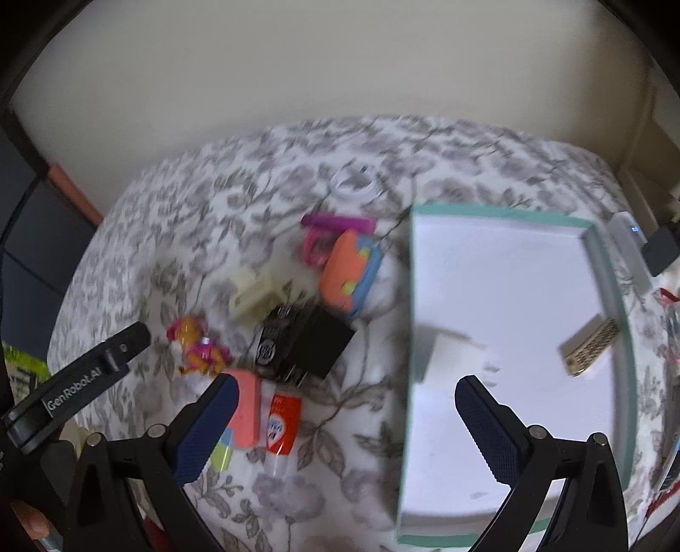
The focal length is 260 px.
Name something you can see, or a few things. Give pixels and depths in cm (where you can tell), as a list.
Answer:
- gold-toned rectangular block [591,348]
- black block [306,346]: 19.2 cm
- white block [446,353]: 17.5 cm
- teal-edged white tray [612,297]

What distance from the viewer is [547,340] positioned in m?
0.180

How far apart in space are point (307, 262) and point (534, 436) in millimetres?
239

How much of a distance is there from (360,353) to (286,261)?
12.9 centimetres

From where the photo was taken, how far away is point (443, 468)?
160 millimetres

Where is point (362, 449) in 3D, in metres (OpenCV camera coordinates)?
(0.014, 0.119, 0.183)

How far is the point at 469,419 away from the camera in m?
0.090

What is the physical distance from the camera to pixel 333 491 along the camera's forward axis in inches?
6.69

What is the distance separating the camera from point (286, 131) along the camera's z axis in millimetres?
419

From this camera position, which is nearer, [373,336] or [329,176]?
[373,336]

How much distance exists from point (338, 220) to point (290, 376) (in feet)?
0.505

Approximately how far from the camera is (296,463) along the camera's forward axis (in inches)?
7.31

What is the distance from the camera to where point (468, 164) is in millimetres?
290

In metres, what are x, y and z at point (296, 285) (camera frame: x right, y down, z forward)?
(-0.048, -0.013, 0.260)

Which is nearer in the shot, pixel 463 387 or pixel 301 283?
pixel 463 387

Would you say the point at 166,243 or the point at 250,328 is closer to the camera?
the point at 250,328

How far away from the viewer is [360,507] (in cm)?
16.0

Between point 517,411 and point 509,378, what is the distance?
0.095ft
